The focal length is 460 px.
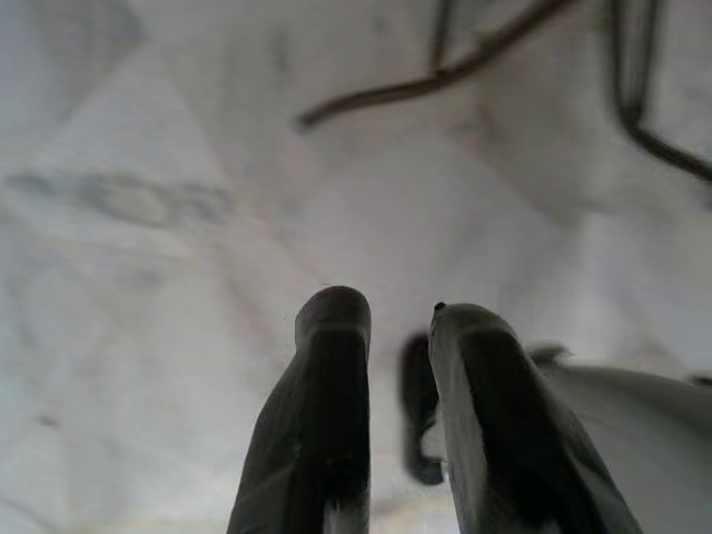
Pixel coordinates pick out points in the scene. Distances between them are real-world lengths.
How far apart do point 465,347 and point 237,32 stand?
837 mm

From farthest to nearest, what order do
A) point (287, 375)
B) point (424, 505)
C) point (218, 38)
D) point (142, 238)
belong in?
point (218, 38)
point (142, 238)
point (424, 505)
point (287, 375)

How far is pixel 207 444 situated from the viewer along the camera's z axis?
1.999ft

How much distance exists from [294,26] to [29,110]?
19.19 inches

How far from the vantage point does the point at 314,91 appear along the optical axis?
0.73 metres

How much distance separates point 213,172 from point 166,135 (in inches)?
4.70

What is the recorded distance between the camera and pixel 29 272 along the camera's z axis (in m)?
0.71

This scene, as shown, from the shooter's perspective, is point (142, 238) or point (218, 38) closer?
point (142, 238)

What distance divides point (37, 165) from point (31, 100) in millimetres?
127

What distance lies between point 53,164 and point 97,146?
0.08m

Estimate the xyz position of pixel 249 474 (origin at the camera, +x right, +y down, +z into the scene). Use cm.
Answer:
(-1.6, 3.1, 6.6)

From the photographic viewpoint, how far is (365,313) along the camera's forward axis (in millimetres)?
97

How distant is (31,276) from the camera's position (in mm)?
712

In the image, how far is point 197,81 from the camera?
2.472 ft

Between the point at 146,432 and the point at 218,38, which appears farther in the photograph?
the point at 218,38

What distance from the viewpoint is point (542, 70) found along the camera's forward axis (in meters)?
0.71

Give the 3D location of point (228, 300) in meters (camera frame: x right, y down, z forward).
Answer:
(-0.182, 0.049, 0.636)

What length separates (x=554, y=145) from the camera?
2.302 feet

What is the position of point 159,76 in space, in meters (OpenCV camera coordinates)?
(-0.338, -0.323, 0.767)

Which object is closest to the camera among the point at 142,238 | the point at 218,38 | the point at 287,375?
the point at 287,375

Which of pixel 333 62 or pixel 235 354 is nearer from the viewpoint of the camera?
pixel 235 354

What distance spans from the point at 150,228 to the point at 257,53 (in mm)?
342

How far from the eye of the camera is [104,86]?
2.555 feet
